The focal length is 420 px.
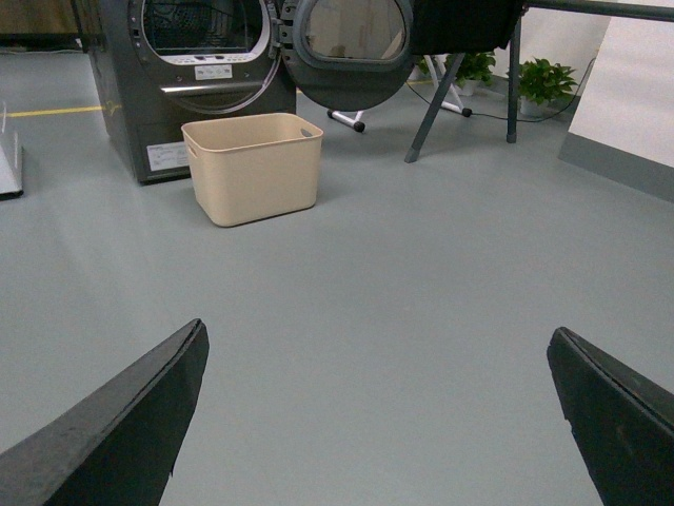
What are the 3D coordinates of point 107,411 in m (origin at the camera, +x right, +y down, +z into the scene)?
(-0.037, 0.025, 0.068)

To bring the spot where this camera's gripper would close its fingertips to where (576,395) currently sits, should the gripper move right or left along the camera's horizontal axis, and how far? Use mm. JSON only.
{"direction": "right", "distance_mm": 40}

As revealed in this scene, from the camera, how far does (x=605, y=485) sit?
0.261 feet

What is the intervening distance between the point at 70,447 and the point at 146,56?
1.361 m

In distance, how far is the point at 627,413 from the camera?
0.251ft

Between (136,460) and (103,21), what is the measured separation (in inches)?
52.88

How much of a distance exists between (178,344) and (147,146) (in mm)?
1375

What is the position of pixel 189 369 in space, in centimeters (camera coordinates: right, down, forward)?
(-3.2, 2.4, 9.0)

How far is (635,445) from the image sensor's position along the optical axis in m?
0.075

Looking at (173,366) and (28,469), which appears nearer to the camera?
(28,469)

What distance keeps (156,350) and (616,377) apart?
0.091 metres

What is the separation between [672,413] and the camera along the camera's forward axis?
7.0cm

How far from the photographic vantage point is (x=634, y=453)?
7.5 cm

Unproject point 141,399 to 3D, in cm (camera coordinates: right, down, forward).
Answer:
(-3.4, 2.4, 7.2)

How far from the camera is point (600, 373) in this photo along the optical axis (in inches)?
3.23

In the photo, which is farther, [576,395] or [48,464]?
[576,395]

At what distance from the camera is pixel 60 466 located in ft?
0.190

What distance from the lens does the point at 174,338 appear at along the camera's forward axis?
0.090 metres

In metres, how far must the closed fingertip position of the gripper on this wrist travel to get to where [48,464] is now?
0.067

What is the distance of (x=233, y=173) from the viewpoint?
44.65 inches

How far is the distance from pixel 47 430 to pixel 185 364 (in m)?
0.027

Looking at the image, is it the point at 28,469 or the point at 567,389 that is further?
the point at 567,389

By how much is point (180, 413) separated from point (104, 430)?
2.4 cm

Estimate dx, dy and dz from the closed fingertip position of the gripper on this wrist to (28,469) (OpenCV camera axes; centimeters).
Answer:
(-5.3, 1.1, -4.4)
